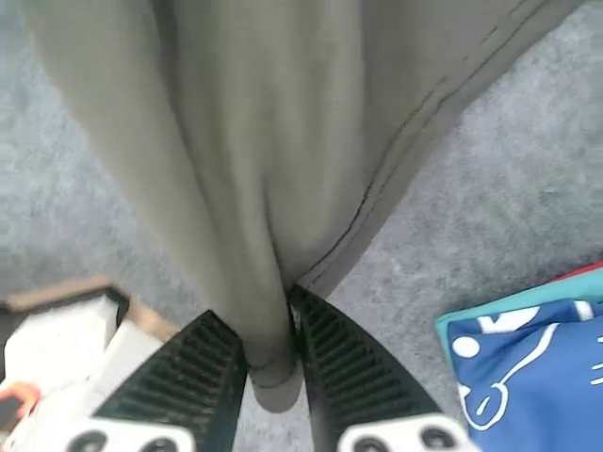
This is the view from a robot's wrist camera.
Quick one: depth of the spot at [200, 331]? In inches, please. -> The camera is 4.2 inches from the spot at [200, 331].
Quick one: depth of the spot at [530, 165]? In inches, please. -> The camera is 8.5 inches from the spot at [530, 165].
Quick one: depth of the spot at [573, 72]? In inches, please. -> The camera is 7.8 inches from the spot at [573, 72].
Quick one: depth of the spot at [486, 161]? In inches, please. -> The camera is 8.5 inches from the spot at [486, 161].
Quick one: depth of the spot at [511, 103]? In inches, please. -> The camera is 8.0 inches from the spot at [511, 103].
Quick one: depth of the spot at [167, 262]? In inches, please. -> The camera is 9.1 inches from the spot at [167, 262].
